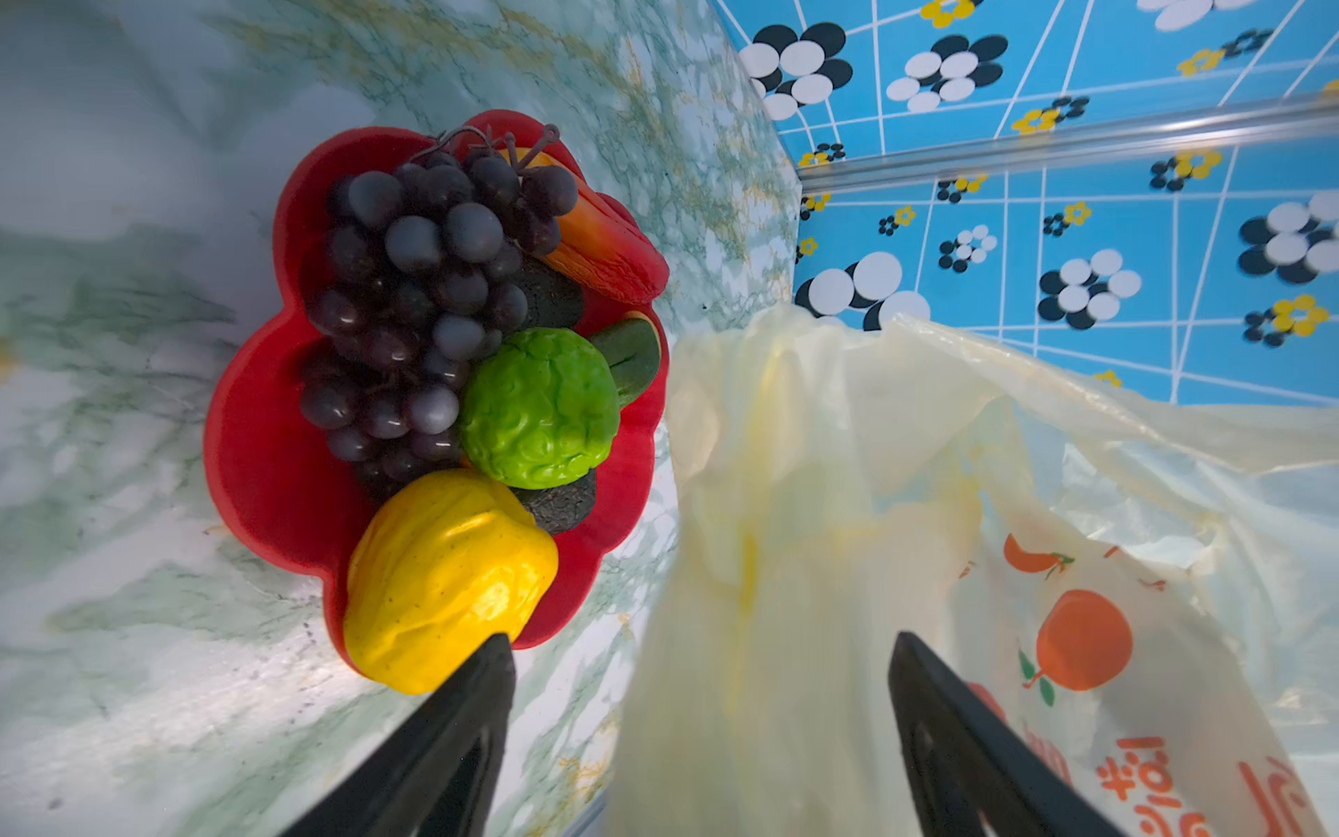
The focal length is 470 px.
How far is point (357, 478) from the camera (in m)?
0.199
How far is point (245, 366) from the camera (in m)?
0.140
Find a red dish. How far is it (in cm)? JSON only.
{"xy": [290, 498], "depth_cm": 16.2}
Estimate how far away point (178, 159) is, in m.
0.160
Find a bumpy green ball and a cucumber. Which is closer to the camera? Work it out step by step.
Bumpy green ball: pixel (541, 396), depth ≈ 18.6 cm
Cucumber: pixel (630, 341), depth ≈ 27.5 cm
Depths: 18.6 < 27.5
Closer: bumpy green ball
